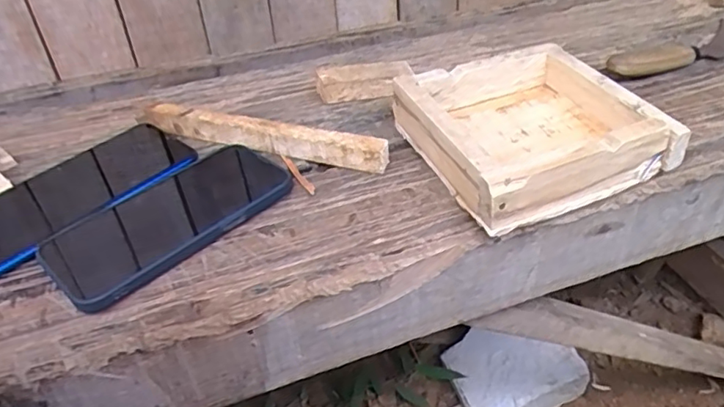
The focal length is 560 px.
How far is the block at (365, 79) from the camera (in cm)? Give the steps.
Endpoints: (316, 82), (414, 73)
Real size ~ 8.7 cm
Apparent size = sqrt((414 - 316)**2 + (82 - 73)**2) = 98 px
Depth = focal length * real size / apparent size = 560 * 8.7 / 98 = 49.7 cm
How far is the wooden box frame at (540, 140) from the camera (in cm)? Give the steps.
Endpoints: (454, 198), (679, 121)
Real size ~ 17.3 cm
Apparent size = sqrt((679 - 454)**2 + (198 - 121)**2) = 238 px
Depth = focal length * real size / apparent size = 560 * 17.3 / 238 = 40.7 cm
